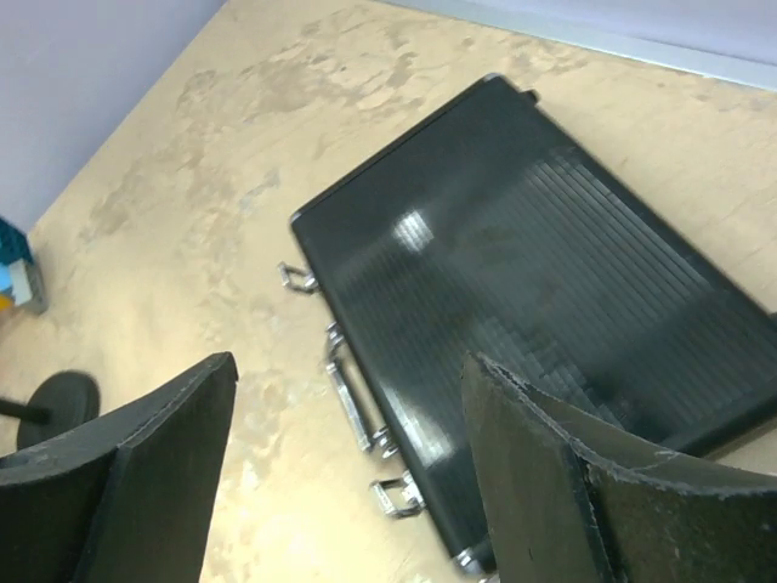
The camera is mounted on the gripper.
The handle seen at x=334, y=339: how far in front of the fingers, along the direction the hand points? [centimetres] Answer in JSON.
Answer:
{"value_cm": 17.3}
